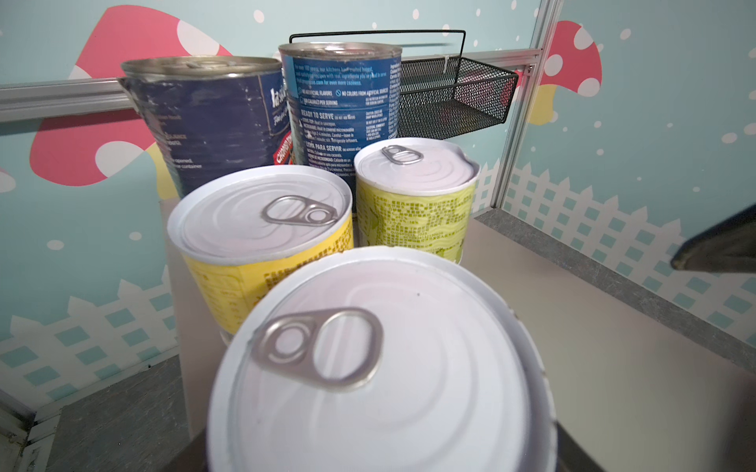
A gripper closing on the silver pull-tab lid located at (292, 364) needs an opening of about 1.9 cm.
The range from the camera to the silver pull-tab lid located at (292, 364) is 6.1 cm.
